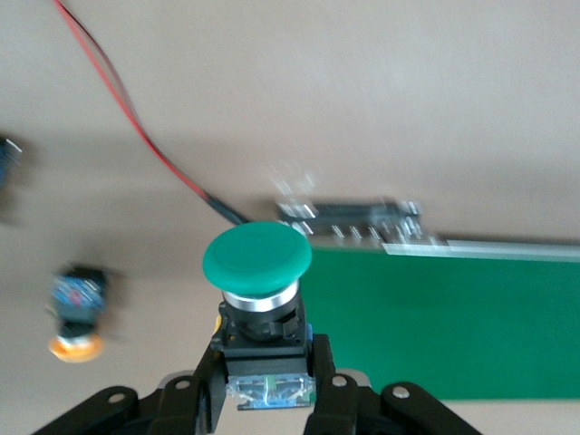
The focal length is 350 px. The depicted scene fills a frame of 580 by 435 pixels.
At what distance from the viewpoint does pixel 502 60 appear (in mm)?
298

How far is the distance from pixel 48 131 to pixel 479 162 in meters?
0.38

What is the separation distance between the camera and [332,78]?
0.29 meters

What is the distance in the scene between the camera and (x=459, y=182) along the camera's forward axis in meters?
0.33

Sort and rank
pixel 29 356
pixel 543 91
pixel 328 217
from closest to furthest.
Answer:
pixel 328 217 < pixel 543 91 < pixel 29 356

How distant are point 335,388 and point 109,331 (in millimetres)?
310

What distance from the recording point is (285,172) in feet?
1.02

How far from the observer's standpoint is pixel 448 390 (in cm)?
31.4

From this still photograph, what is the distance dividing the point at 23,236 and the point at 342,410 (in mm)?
332

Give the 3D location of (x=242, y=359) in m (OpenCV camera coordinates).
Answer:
(-0.019, 0.053, 0.135)

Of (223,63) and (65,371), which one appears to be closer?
(223,63)

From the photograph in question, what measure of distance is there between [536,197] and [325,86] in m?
0.23

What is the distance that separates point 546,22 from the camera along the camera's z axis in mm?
292

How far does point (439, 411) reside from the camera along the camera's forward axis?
3.88 inches

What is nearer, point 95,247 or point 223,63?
point 223,63

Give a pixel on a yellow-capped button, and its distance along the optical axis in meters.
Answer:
[77, 311], 0.304 meters

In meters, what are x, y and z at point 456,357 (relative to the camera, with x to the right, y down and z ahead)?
(0.143, 0.119, 0.304)

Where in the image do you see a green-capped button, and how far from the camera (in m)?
[257, 259], 0.124 m

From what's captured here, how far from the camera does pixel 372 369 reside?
0.987 ft
